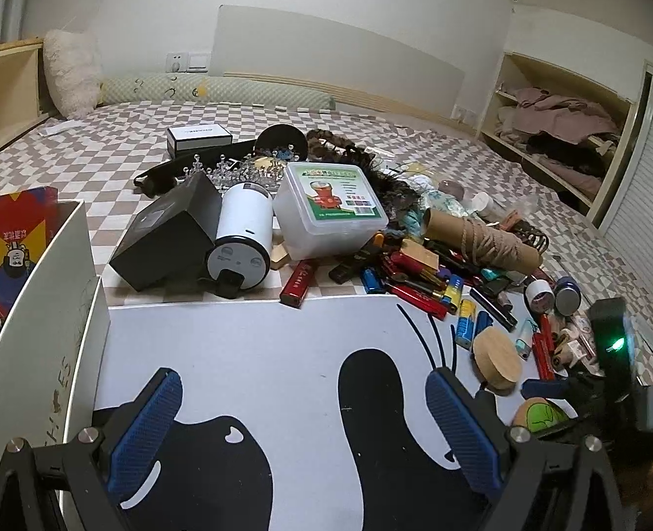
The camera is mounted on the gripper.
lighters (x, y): (411,287)
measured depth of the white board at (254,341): 9.5 inches
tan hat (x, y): Can't see any tan hat
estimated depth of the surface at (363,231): 12.3 inches
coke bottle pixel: Coke bottle not visible
